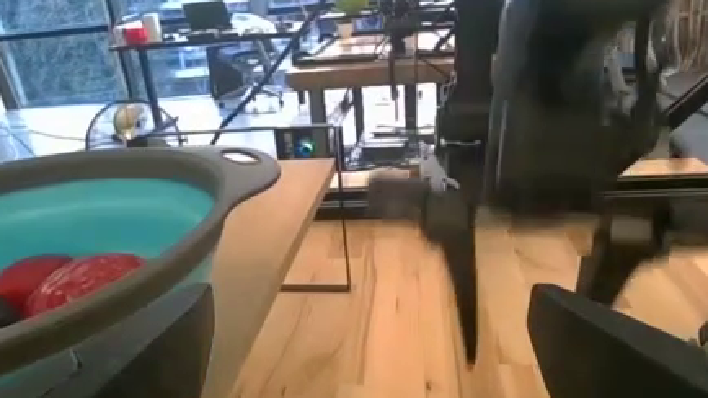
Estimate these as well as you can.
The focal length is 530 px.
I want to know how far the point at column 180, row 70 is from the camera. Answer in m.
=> 4.091 m.
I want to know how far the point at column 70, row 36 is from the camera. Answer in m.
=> 4.381 m.
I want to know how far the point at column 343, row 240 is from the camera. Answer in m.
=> 0.684 m.
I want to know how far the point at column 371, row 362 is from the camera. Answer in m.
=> 0.459 m.
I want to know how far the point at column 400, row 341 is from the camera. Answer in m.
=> 0.483 m.
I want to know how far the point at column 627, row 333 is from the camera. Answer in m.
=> 0.082 m.
